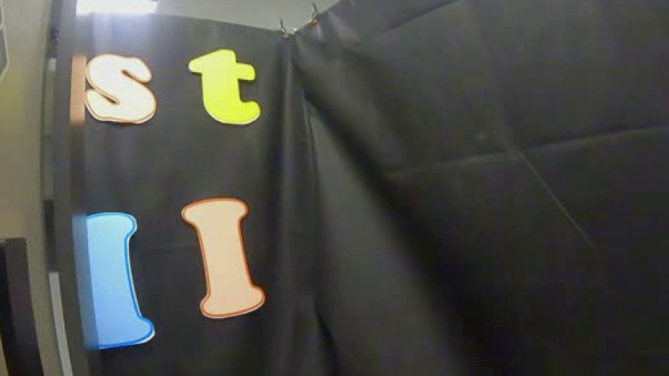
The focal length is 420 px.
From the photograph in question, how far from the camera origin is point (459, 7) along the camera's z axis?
31.56 inches

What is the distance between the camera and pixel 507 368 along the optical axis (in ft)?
2.246

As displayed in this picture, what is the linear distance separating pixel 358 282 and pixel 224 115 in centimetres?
59.3

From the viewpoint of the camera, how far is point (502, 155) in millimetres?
739

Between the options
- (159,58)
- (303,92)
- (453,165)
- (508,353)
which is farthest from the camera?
(303,92)

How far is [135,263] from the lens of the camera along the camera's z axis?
74.1cm

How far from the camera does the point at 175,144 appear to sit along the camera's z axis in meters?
0.910

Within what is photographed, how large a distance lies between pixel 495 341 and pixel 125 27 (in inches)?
48.16

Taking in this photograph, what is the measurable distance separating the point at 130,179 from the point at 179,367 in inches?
18.87

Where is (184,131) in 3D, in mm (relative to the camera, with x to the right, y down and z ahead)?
(-355, -161, 940)

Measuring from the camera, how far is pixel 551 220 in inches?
26.06

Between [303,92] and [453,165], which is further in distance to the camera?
[303,92]

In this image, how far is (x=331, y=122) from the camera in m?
1.099

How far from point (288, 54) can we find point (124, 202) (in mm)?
773

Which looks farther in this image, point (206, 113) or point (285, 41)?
point (285, 41)

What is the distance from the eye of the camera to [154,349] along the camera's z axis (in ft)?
2.330

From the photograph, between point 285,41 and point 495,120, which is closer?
point 495,120

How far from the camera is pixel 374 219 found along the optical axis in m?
0.969

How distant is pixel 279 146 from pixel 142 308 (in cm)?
62.1

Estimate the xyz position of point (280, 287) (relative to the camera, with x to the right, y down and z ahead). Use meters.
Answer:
(-0.131, 0.286, 1.001)

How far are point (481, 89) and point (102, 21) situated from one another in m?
0.946

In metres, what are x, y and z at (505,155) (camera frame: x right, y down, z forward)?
(0.330, -0.076, 0.733)

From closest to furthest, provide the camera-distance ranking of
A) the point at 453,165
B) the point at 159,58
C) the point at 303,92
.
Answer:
the point at 453,165 < the point at 159,58 < the point at 303,92
